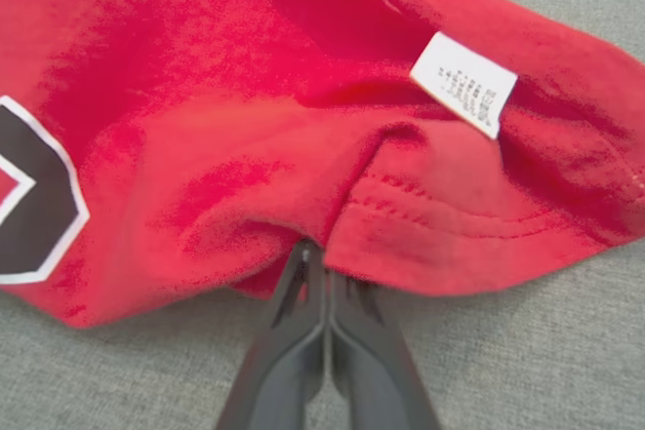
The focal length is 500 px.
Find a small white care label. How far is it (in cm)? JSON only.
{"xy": [460, 78], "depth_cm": 13.8}
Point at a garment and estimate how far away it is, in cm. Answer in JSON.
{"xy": [50, 78], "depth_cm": 14.6}
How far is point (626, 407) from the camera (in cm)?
13.0
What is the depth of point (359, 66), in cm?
16.0
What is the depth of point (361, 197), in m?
0.105
